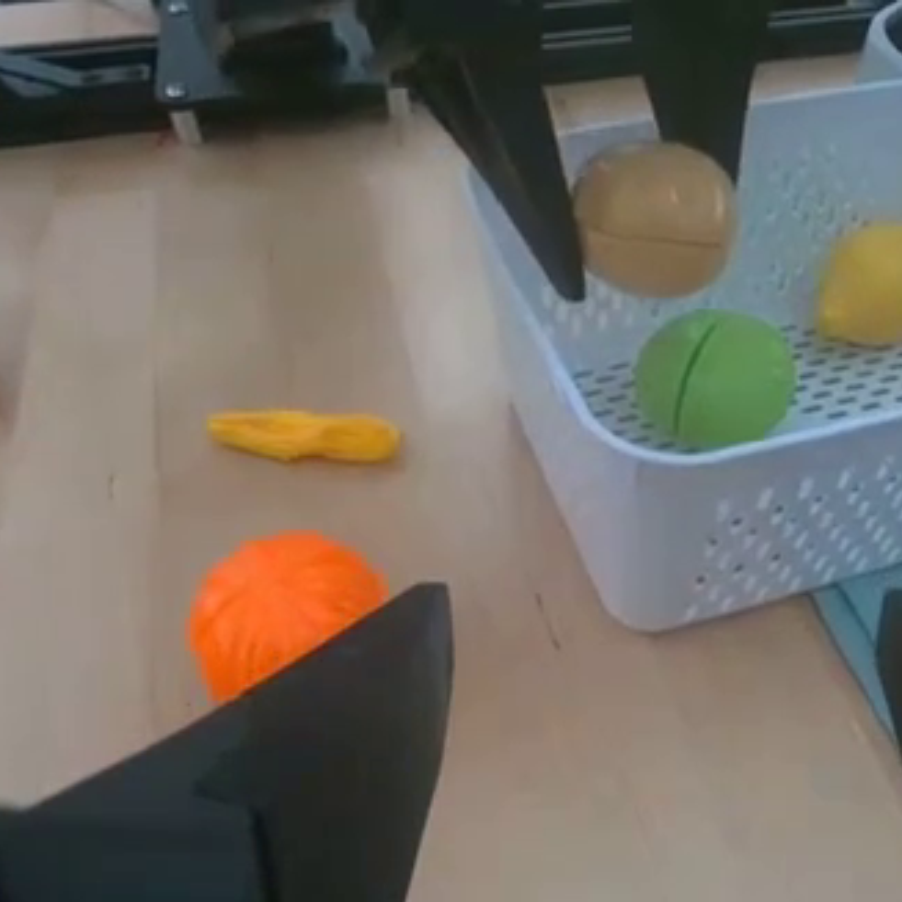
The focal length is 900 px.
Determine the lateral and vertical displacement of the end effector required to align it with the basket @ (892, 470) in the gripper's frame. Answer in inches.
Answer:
Right 2.6 in and down 0.8 in.
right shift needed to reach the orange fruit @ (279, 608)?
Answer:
No.
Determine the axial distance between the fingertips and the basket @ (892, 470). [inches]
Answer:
4.7 in.
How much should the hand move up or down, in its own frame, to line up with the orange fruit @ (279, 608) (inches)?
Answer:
Down 2.1 in.
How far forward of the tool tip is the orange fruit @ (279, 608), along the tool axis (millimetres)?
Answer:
106 mm.
